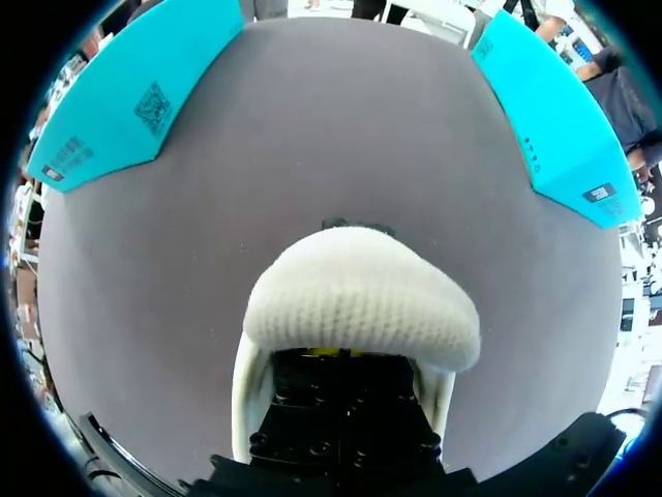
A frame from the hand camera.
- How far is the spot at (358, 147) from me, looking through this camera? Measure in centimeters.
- 15.8 centimeters.
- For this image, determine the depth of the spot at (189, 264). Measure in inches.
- 5.2 inches.
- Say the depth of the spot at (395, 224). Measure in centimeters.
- 15.2 centimeters.
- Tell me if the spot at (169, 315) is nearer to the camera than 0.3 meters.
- Yes.
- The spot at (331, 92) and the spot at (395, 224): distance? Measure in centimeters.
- 14.2 centimeters.
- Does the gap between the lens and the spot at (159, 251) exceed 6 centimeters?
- Yes.
